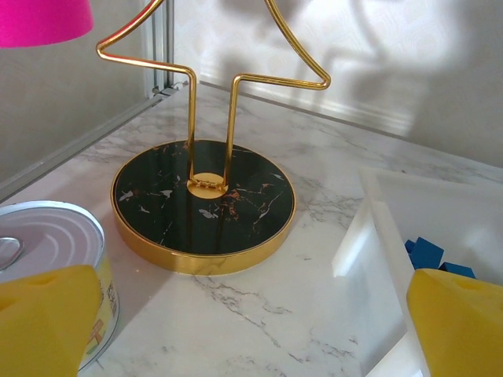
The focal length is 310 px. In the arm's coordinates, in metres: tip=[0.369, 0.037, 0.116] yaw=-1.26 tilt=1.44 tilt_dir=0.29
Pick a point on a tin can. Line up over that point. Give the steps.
Tin can: at (47, 244)
Going straight down, the gripper lands: below the picture
Gap right in the picture ≈ -0.096 m
Gap up in the picture ≈ 0.042 m
Picture right, in the arm's axes = (cos(yaw), sin(yaw)) = (cos(-1.26), sin(-1.26)) = (0.306, -0.952)
Picture up, in the arm's axes = (-sin(yaw), cos(yaw)) = (0.952, 0.306)
Move = gap right × picture right + gap up × picture up = -0.096 × (0.306, -0.952) + 0.042 × (0.952, 0.306) = (0.011, 0.104) m
New position = tip + move = (0.369, 0.037) + (0.011, 0.104) = (0.380, 0.141) m
Length of the move = √(0.011² + 0.104²) = 0.105 m
Already lined up (within 0.02 m)? 0.105 ≥ 0.02, so no
